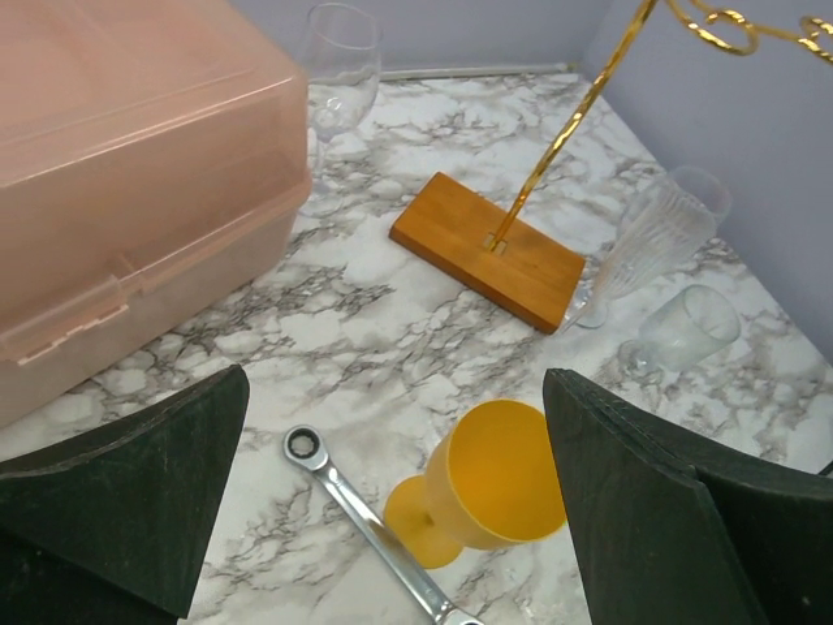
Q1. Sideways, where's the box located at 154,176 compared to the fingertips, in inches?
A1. left 6.0 inches

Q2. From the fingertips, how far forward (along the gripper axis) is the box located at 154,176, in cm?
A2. 17.7 centimetres

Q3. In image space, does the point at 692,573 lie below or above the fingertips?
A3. below

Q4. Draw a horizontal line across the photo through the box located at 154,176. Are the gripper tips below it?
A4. yes

